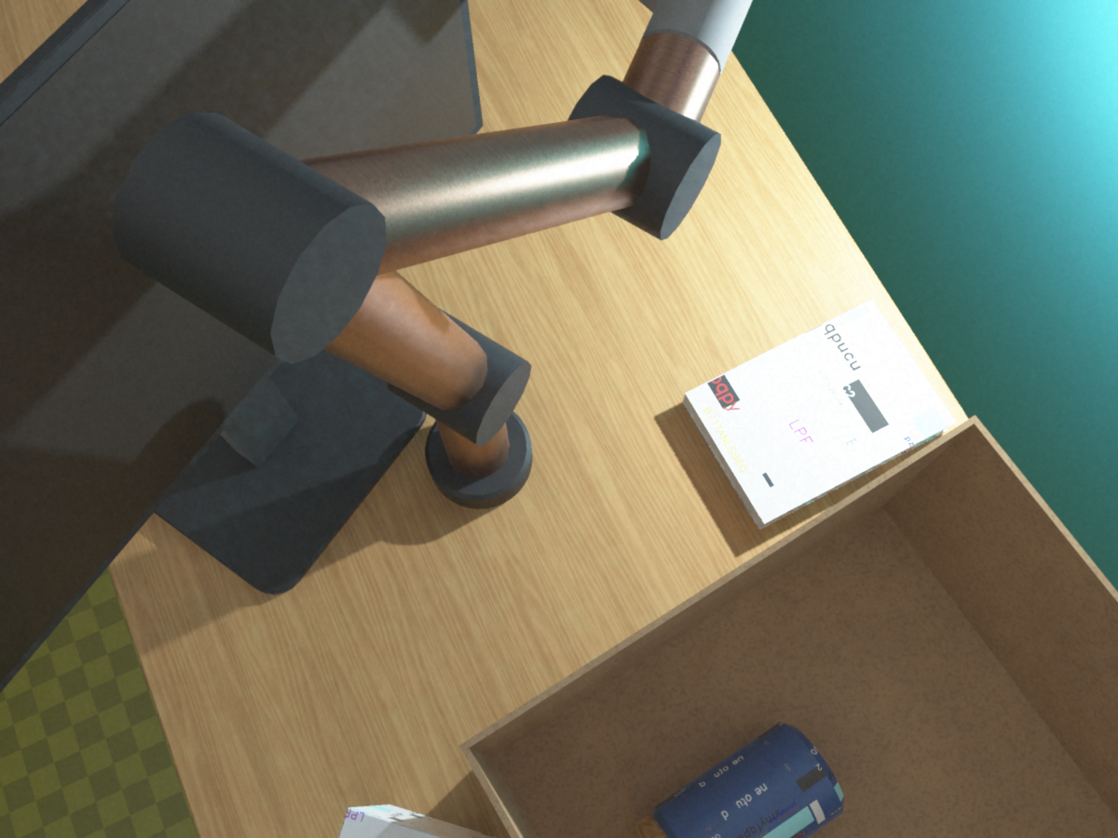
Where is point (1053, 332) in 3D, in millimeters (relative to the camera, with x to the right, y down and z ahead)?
(558, -97, 1190)

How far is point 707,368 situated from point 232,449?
428mm

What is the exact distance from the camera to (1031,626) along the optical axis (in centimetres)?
78.2

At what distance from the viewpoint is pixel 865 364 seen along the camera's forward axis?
931mm

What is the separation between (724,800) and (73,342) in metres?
0.532

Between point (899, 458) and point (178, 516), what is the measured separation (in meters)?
0.627

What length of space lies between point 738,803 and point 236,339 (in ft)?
1.596

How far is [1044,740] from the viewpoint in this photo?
33.23 inches

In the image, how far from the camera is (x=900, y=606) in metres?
0.880

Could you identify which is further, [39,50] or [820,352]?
[820,352]

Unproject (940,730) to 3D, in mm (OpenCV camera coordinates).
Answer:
(307, 250, 847)

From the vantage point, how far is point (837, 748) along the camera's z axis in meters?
0.843

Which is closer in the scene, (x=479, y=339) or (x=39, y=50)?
(x=39, y=50)

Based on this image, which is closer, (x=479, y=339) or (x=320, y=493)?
(x=479, y=339)

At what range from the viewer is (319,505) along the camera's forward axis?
90.5cm

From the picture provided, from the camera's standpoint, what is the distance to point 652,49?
2.029ft

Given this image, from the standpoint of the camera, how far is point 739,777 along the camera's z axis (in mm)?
771

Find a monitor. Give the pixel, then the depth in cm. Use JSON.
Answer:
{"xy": [148, 355], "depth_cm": 65.8}
